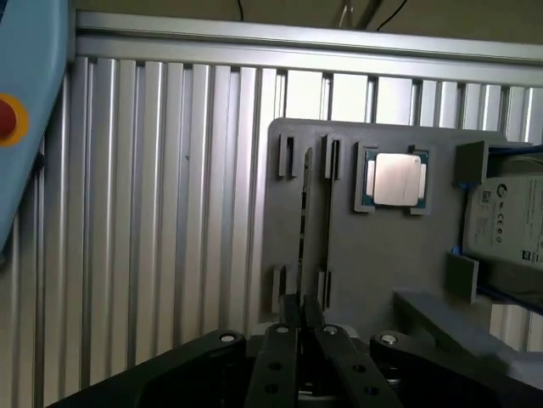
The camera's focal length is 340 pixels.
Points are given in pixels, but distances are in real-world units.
How far is the spot at pixel <506, 220> from the spot at pixel <381, 130>? Answer: 11.6 cm.
Where in the image can you see a silver hard drive? Not visible? Then just say "unknown". Answer: <507, 228>
From the camera, how far is the spot at pixel <83, 232>? Answer: 28.8 cm.
